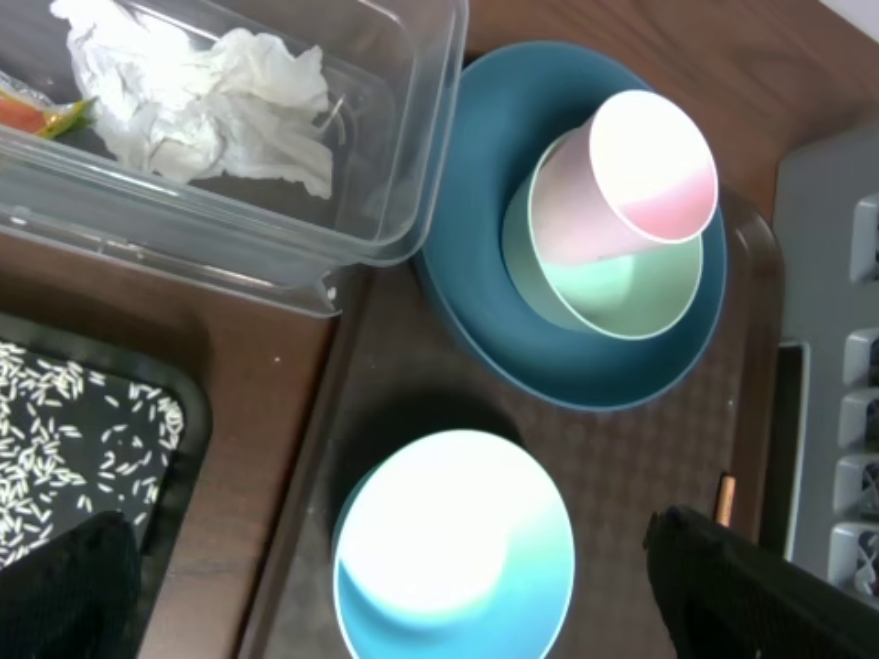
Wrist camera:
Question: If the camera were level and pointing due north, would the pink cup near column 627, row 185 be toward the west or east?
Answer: east

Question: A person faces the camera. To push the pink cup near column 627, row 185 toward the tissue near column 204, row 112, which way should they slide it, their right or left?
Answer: right

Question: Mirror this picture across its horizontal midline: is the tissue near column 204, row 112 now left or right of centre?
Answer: left

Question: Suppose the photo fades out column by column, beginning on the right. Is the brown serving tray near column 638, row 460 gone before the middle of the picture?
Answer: yes

